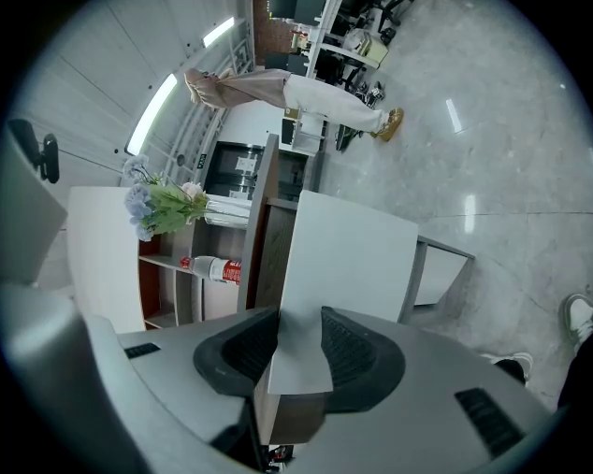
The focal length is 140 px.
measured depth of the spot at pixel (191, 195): 30.8 cm.
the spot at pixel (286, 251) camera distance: 22.9 cm.
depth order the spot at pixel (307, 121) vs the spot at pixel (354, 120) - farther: The spot at pixel (307, 121).
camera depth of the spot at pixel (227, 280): 33.4 cm.
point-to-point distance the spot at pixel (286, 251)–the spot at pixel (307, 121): 415.0 cm.
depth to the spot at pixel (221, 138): 294.8 cm.
